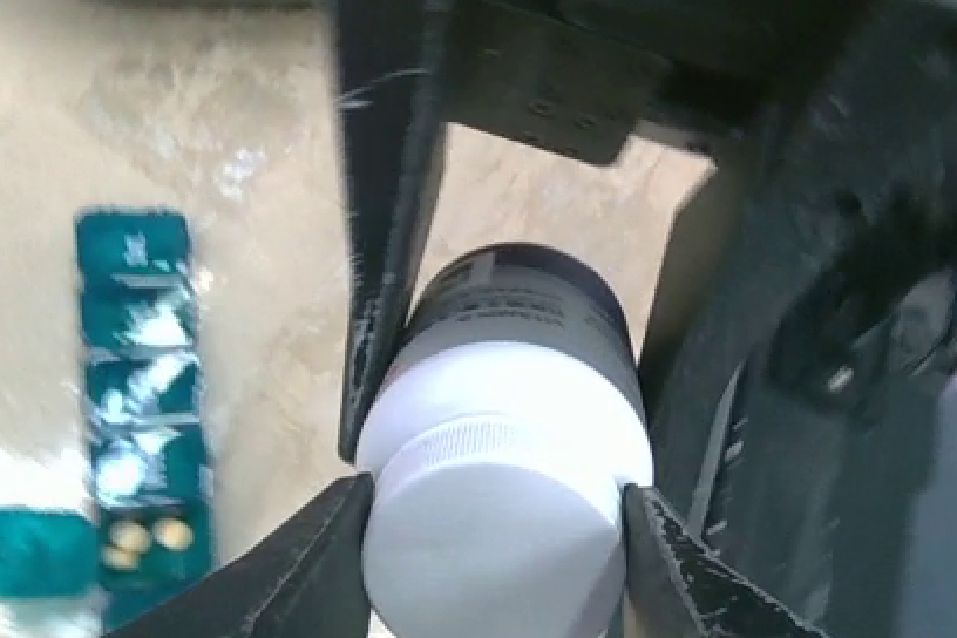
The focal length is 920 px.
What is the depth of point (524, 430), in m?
0.133
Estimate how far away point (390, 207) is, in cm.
15.1
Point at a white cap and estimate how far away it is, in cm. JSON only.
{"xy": [493, 564], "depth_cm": 13.1}
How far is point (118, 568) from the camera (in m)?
0.314
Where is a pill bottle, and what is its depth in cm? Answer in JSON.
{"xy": [503, 435], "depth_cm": 13.1}
